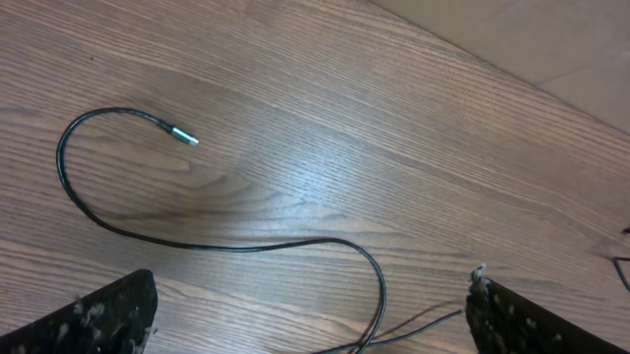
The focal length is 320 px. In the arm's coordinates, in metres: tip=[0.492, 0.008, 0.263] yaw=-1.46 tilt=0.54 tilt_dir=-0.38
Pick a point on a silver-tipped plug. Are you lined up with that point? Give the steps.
Silver-tipped plug: pixel (178, 133)
Spot straight below the gripper: (248, 210)
Offset right in the picture ≈ -0.074 m
Offset up in the picture ≈ 0.081 m
Picture right, in the arm's axes = (cos(yaw), sin(yaw)) = (cos(-1.46), sin(-1.46)) = (0.111, -0.994)
Picture up, in the arm's axes = (-sin(yaw), cos(yaw)) = (0.994, 0.111)
Move = offset right × picture right + offset up × picture up = -0.074 × (0.111, -0.994) + 0.081 × (0.994, 0.111) = (0.072, 0.083) m
Goal = tip + move = (0.492, 0.008) + (0.072, 0.083) = (0.564, 0.091) m
Distance to move = √(0.072² + 0.083²) = 0.110 m
Lined up (within 0.02 m)? 0.110 ≥ 0.02, so no
